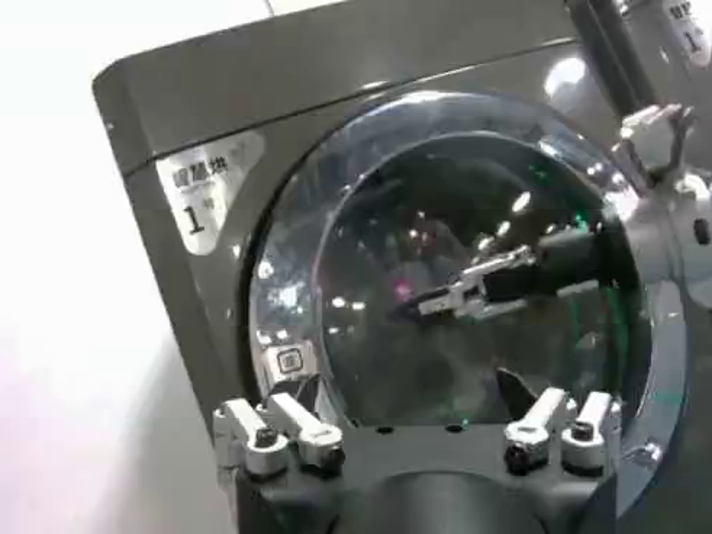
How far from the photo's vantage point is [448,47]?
0.677 meters

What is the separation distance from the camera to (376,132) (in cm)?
58.6

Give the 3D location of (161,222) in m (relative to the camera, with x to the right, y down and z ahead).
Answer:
(-0.225, -0.051, 0.576)

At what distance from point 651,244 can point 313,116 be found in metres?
0.422

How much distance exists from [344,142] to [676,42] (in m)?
0.615

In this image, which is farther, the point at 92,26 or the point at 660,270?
the point at 92,26

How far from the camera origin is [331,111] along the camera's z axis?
61.8cm

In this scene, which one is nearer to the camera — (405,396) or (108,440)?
(405,396)

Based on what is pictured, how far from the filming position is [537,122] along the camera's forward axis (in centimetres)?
59.5

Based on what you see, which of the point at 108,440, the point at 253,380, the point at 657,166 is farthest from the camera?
the point at 108,440

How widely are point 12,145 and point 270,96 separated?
1094 millimetres

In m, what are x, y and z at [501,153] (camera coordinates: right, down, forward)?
(0.185, -0.145, 0.599)

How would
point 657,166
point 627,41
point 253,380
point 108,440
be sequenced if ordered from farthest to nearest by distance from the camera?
point 108,440 → point 627,41 → point 253,380 → point 657,166

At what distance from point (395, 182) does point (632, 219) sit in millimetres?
313

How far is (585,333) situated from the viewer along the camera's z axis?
21.72 inches

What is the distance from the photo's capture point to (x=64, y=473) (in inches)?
48.02

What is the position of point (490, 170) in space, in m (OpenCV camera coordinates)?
(0.173, -0.123, 0.603)

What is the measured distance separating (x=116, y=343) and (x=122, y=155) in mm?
840

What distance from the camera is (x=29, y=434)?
122.7cm

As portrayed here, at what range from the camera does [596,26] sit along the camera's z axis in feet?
2.513

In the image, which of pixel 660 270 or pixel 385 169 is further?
pixel 385 169

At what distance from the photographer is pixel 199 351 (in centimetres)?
56.3

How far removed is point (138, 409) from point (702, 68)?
1.429 m
